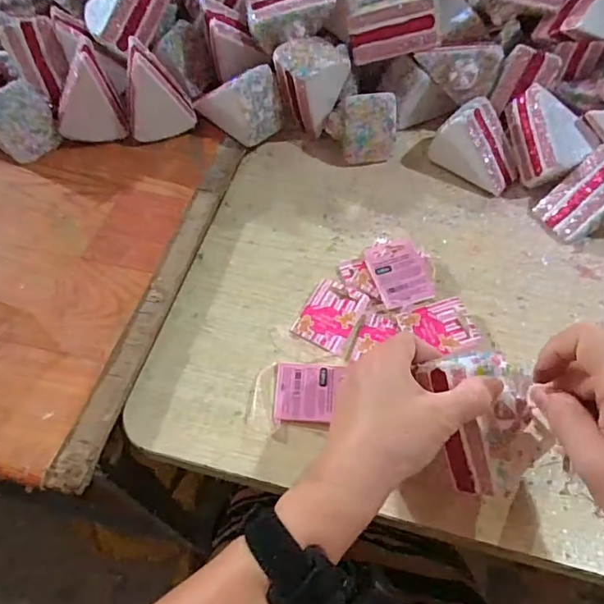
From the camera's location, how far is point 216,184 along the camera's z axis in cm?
49.6

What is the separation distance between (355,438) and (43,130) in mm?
429

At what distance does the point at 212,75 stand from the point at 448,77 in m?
0.256

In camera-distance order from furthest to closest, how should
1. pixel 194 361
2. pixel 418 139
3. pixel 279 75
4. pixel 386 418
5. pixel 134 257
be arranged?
pixel 418 139
pixel 279 75
pixel 134 257
pixel 194 361
pixel 386 418

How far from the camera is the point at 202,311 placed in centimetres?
42.6

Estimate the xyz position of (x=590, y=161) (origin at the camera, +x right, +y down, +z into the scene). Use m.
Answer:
(0.267, -0.130, 0.466)

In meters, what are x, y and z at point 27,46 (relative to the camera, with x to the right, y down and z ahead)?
(-0.269, -0.250, 0.491)

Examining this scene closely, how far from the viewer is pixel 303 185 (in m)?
0.515

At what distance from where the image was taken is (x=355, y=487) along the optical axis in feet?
0.883

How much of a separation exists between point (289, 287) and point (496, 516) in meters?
0.237

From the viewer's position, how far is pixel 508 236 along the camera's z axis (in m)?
0.477

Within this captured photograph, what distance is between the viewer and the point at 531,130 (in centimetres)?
48.7

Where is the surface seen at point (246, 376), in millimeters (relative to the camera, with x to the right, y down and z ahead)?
(-44, 59, 396)

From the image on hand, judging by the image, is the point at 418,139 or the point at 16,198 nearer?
the point at 16,198

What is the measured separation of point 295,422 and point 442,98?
0.370m

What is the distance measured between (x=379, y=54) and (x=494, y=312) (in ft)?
0.945

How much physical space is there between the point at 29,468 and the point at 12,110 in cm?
33.0

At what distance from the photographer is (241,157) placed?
1.711ft

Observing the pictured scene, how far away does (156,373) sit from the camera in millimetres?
392

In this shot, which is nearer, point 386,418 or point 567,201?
point 386,418

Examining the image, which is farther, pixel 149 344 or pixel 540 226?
pixel 540 226

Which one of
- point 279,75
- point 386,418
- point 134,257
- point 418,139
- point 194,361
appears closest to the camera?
point 386,418

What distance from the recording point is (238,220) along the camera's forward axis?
0.482m
